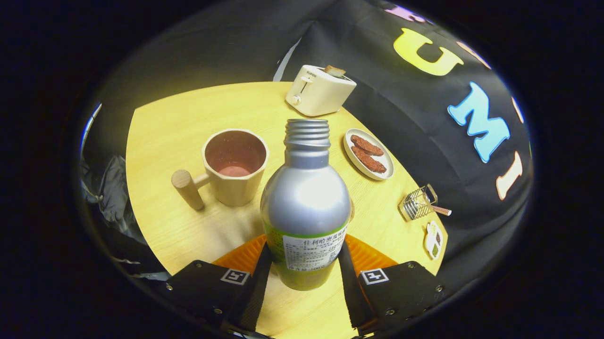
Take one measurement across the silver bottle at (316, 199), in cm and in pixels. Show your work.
Real size ≈ 5.7 cm
Endpoints: (261, 213), (348, 192)
Apparent size = √((348 − 261)² + (213 − 192)²) = 89 px
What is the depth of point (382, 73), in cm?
47.3
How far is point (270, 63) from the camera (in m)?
0.715
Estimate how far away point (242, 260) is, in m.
0.090
